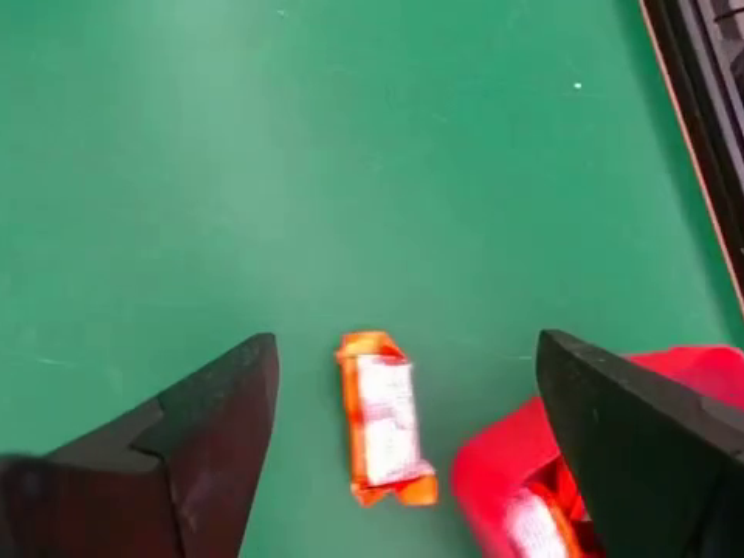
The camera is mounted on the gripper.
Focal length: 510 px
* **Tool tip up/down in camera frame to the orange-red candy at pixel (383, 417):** Down.
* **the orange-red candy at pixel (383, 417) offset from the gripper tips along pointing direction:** 8.1 centimeters.
